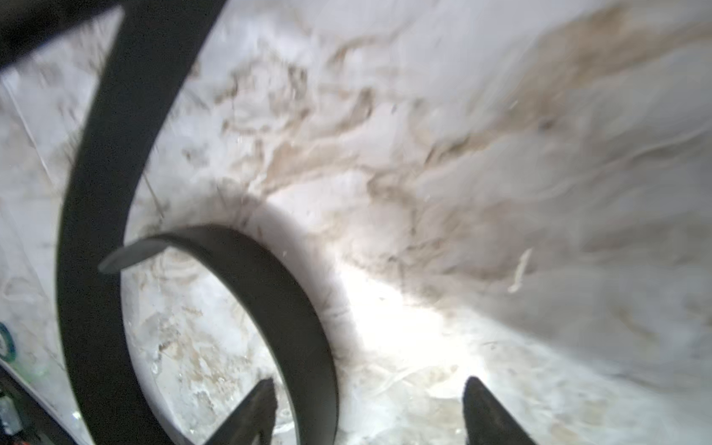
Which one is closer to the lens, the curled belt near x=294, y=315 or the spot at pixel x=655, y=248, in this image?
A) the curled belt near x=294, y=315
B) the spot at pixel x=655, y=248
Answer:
B)
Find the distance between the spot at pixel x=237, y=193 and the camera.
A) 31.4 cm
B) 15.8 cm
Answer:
B)
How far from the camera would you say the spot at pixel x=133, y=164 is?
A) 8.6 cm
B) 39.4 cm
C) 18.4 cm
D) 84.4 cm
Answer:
C)
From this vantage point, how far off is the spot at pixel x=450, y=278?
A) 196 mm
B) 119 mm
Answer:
B)
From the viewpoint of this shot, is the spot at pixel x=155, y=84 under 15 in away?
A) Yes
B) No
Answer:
A)
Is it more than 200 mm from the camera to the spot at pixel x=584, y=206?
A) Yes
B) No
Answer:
B)
